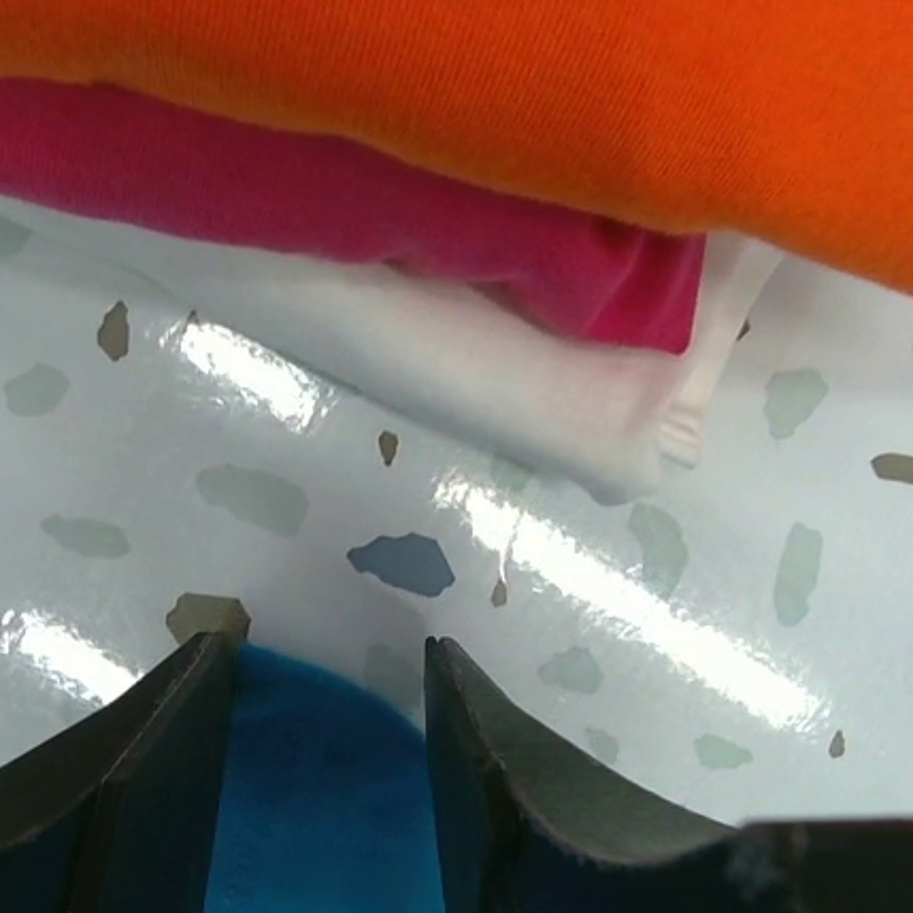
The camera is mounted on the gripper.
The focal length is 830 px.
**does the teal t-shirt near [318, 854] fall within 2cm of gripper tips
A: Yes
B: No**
B

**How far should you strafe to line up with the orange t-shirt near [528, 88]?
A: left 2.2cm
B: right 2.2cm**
B

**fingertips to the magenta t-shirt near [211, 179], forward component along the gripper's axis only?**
1.6cm.

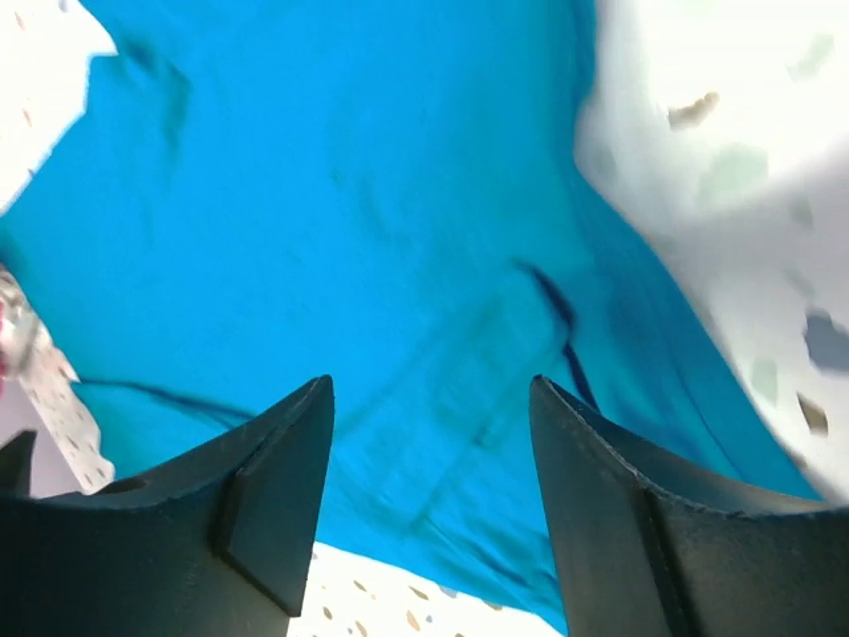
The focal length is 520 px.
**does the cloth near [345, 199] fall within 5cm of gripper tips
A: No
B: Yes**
A

